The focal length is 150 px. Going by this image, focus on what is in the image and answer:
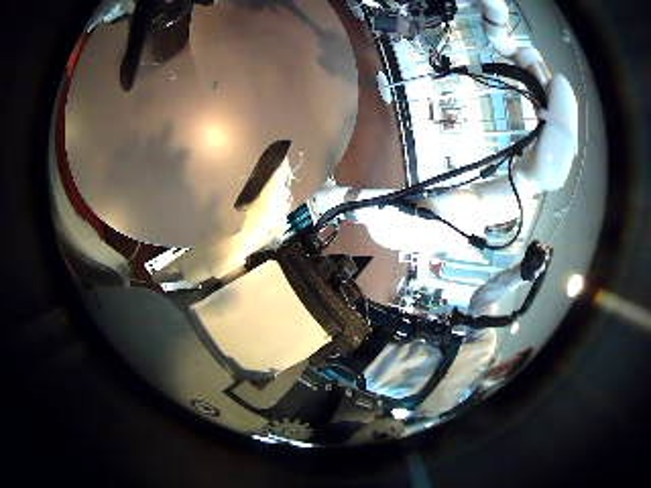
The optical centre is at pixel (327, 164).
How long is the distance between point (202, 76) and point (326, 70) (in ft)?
1.105

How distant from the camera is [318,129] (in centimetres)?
40.0

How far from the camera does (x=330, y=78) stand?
432 mm

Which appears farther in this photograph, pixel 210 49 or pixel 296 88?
pixel 296 88

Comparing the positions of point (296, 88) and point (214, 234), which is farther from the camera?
point (296, 88)

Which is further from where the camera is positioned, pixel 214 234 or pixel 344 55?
pixel 344 55

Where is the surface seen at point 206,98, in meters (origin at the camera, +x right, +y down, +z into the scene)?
(-0.215, -0.118, 0.213)

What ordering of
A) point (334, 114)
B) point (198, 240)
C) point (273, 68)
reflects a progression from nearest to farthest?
point (198, 240) < point (273, 68) < point (334, 114)

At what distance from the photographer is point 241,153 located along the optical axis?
0.264 m

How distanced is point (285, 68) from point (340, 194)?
0.353 m

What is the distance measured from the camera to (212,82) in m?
0.217

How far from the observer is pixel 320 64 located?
15.88 inches

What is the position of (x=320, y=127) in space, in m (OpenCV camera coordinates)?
(-0.020, -0.101, 0.405)

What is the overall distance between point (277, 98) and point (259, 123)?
7.3 cm

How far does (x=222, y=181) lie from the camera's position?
24.0 centimetres

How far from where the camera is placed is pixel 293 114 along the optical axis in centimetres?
34.6

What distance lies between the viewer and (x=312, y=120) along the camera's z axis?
15.14 inches

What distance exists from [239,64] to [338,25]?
1.506 ft

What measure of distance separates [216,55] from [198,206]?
28.3 cm

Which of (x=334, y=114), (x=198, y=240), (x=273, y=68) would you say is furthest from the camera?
(x=334, y=114)

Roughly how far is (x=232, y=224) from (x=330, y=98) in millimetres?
404

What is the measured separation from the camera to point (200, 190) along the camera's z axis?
21.1cm

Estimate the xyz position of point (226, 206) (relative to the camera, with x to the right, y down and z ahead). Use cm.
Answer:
(-18.4, 7.6, 24.4)
